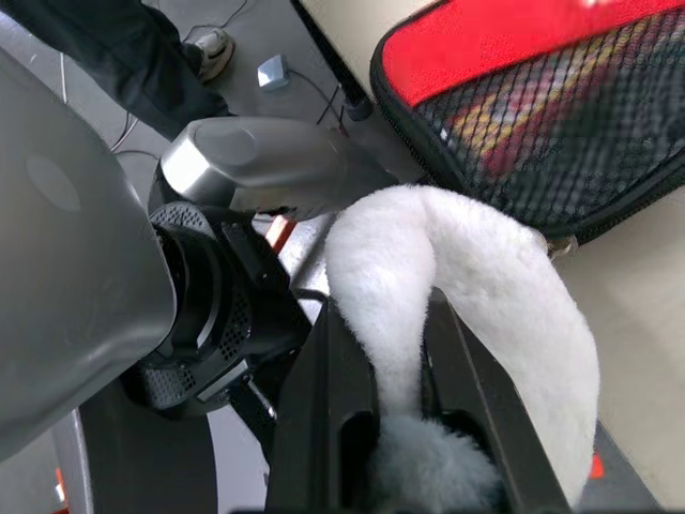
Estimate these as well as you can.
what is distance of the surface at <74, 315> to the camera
110 millimeters.
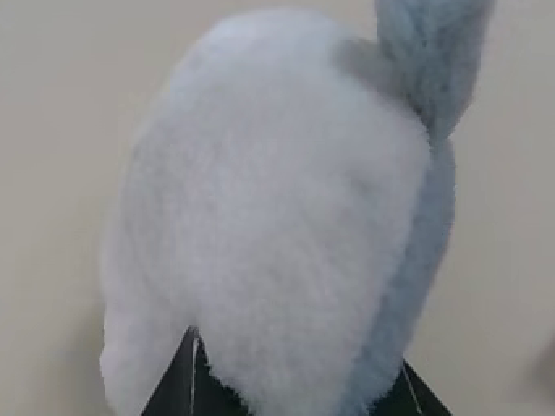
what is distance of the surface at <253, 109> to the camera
89 millimeters.
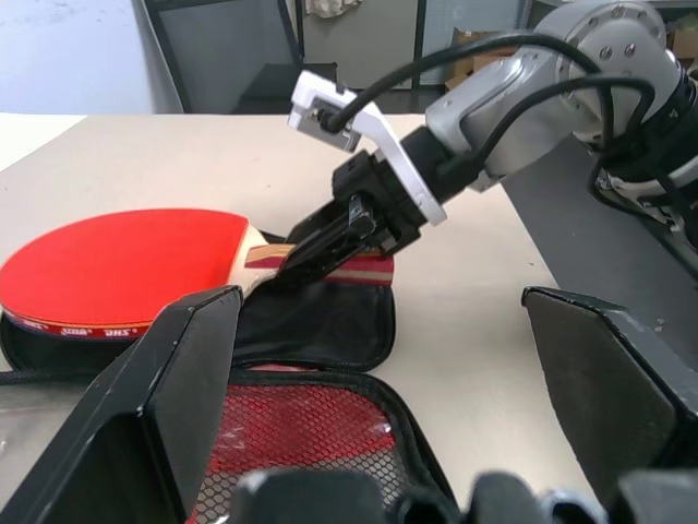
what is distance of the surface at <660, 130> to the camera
235 millimeters.
